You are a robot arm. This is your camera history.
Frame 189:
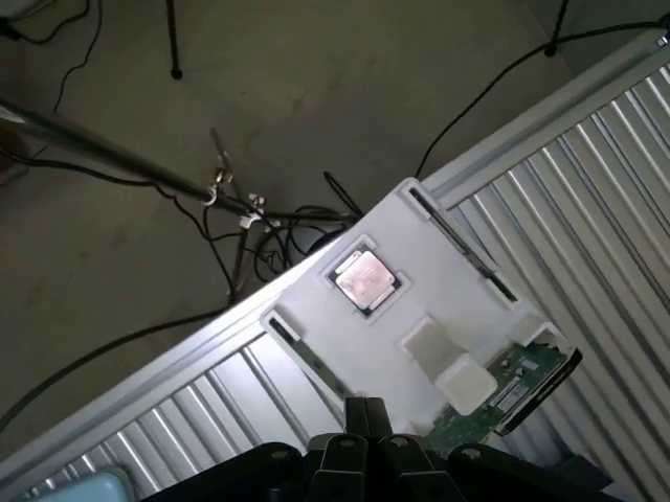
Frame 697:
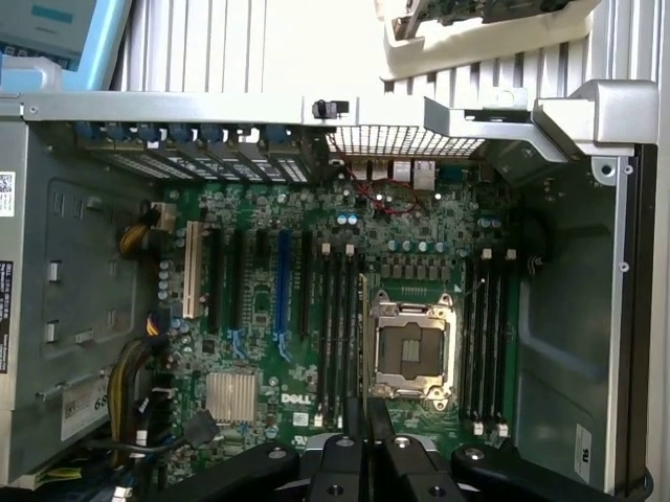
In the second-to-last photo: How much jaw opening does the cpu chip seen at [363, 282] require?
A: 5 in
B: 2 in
B
